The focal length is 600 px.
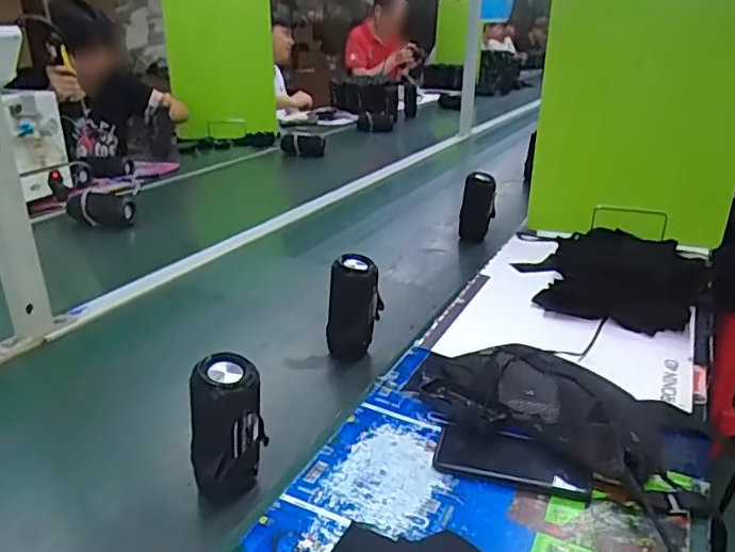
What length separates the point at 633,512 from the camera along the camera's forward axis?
0.59 m

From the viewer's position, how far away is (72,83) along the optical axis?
1479mm

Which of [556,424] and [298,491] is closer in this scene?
[298,491]

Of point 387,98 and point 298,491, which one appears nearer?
point 298,491

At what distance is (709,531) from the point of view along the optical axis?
21.98 inches

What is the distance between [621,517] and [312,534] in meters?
0.30

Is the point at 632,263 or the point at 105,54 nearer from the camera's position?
the point at 632,263

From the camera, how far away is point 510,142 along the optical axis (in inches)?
86.55

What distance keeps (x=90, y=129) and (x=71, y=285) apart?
1.823 ft

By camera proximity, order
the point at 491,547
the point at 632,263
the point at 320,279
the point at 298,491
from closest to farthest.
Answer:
the point at 491,547 < the point at 298,491 < the point at 632,263 < the point at 320,279

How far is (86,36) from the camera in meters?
1.54

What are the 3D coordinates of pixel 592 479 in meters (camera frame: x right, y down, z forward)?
(0.235, 0.212, 0.630)

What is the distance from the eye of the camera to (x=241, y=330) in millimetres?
1052

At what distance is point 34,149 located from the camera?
1.30 metres

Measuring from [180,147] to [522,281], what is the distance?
4.068 feet

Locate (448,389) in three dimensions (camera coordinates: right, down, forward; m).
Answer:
(0.101, 0.141, 0.750)

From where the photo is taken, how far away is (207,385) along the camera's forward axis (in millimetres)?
558

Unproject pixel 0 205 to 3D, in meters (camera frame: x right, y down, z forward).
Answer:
(-0.483, -0.093, 0.794)

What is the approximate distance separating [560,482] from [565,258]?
1.563 feet

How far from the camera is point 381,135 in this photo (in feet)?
7.14

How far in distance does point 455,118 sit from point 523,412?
1.92m

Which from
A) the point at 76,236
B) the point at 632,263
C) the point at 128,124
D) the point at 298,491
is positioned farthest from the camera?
the point at 128,124

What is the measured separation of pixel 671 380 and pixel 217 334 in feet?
2.31
